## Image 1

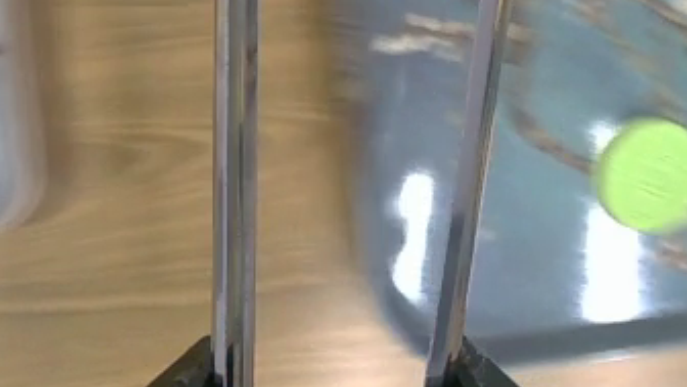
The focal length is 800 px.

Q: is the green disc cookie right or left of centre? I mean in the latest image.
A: right
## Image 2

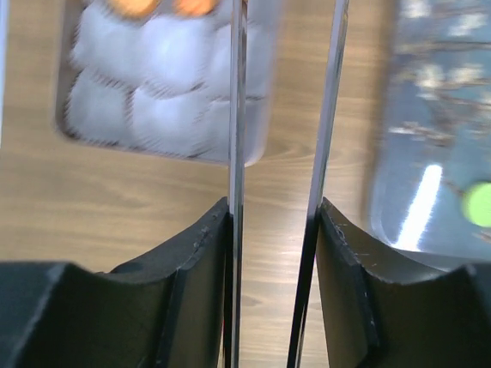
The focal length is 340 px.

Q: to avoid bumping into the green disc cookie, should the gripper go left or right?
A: left
